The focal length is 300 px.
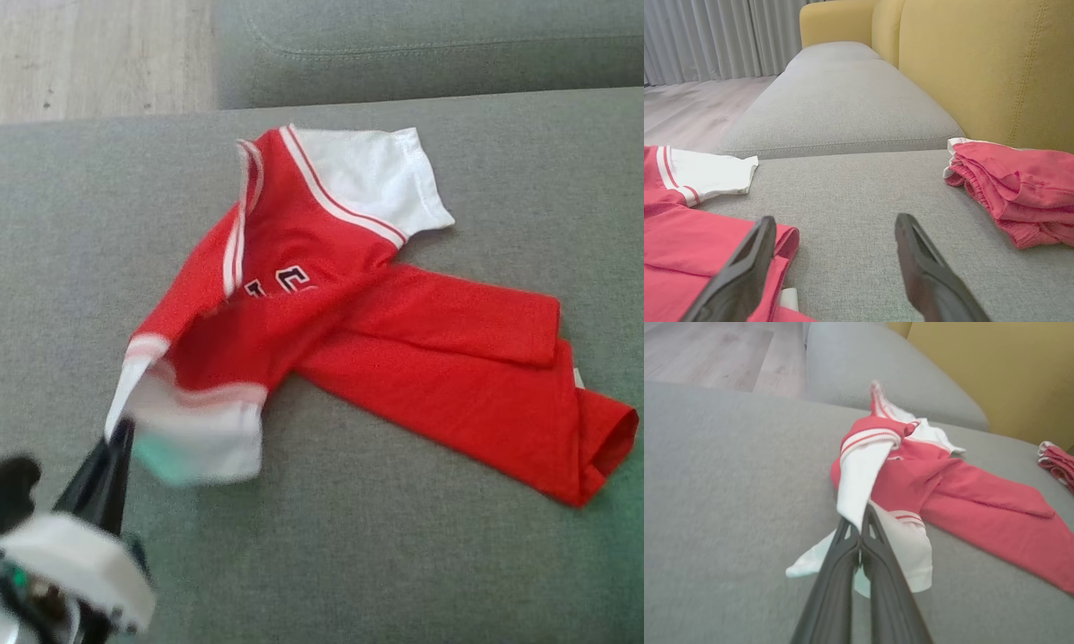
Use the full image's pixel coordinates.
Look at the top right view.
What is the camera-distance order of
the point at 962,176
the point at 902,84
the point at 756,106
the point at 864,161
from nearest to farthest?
the point at 962,176, the point at 864,161, the point at 756,106, the point at 902,84

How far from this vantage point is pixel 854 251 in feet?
0.78

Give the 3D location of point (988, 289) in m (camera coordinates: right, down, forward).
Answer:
(0.092, 0.091, 0.208)

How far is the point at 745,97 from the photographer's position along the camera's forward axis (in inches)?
103.01

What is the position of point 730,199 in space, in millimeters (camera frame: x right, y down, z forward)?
(-142, 41, 313)

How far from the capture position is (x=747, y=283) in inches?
2.95

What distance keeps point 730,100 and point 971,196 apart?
262.2 cm

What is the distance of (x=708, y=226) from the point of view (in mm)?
227

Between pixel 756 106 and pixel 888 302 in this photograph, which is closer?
pixel 888 302

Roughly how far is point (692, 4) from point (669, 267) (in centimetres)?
400.8

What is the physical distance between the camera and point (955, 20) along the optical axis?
2.573 feet

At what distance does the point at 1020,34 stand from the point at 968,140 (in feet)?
0.94

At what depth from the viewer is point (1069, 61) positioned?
1.669 ft

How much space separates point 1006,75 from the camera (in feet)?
1.85

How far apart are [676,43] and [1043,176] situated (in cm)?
418.5

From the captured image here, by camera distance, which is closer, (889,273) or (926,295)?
(926,295)

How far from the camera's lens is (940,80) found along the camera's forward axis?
885 mm
